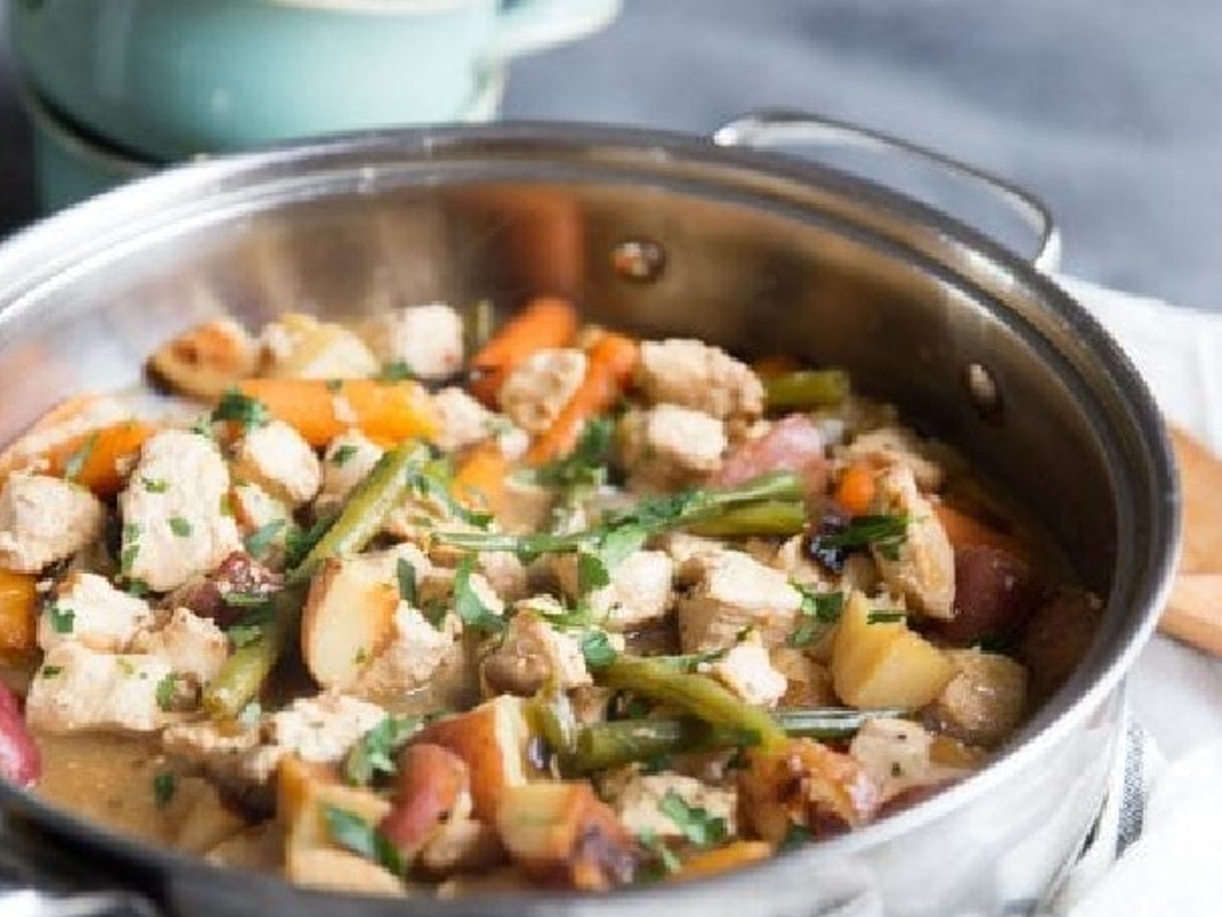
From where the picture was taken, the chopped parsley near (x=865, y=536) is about 74 centimetres away.
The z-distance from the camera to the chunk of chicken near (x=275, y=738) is 66 centimetres.
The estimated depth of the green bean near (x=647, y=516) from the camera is 75 centimetres.
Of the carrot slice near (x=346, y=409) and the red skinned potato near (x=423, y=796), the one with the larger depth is the carrot slice.
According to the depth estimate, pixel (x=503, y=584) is 73 centimetres from the camera.
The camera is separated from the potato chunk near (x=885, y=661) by 70 centimetres.
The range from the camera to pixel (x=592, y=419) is 79 centimetres.
